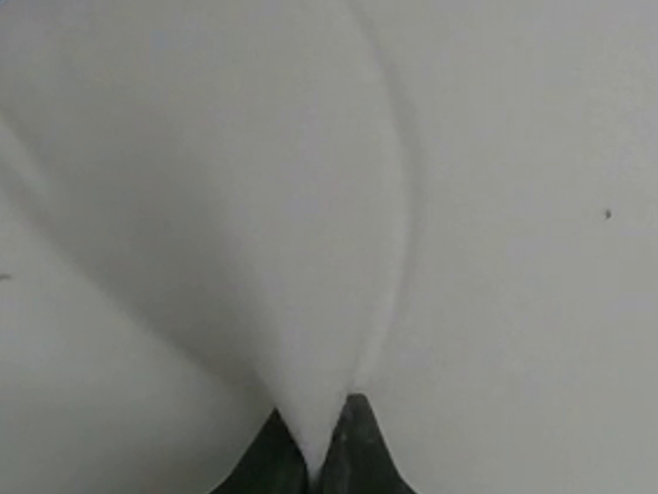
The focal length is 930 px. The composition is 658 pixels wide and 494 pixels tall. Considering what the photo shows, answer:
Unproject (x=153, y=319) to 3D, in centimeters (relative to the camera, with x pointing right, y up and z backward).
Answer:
(-3.8, -1.6, -20.2)

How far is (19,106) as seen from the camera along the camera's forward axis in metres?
0.211

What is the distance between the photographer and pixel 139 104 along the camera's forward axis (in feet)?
0.695

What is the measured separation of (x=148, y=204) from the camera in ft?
0.675

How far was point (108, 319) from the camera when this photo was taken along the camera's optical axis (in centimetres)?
20.1

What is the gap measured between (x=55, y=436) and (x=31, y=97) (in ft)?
0.249

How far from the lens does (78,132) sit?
209 millimetres

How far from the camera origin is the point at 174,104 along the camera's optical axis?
21.3 centimetres

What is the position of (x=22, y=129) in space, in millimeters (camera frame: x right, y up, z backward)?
(-68, 26, -210)

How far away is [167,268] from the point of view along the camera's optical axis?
7.97 inches

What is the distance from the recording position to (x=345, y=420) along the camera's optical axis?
0.422 ft

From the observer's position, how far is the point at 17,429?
0.191 meters

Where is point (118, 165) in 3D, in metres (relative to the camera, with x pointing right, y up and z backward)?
(-0.046, 0.018, -0.208)
